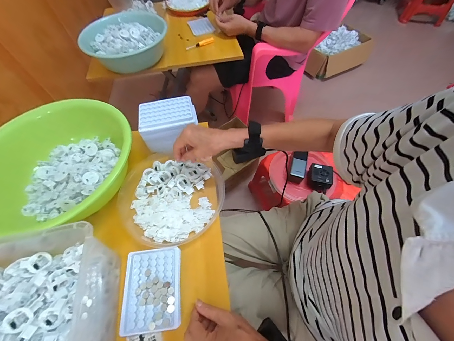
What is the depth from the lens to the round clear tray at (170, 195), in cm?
46.8
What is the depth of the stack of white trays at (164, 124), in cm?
51.4
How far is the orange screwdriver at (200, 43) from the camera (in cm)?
80.9
